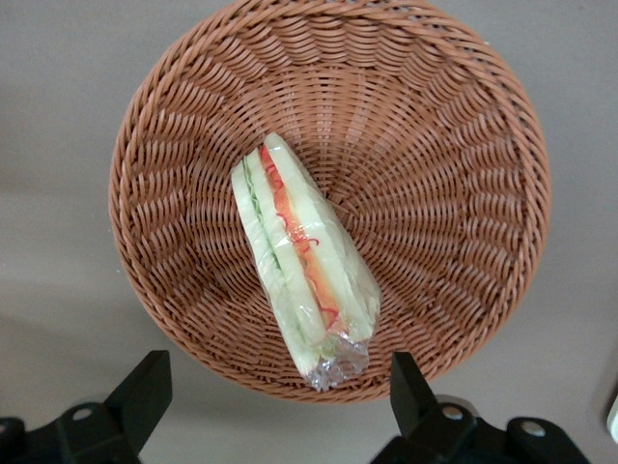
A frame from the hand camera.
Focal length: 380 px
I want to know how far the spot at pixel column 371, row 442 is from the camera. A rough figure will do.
39cm

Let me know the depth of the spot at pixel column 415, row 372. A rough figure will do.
13cm

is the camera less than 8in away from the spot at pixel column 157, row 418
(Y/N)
Y

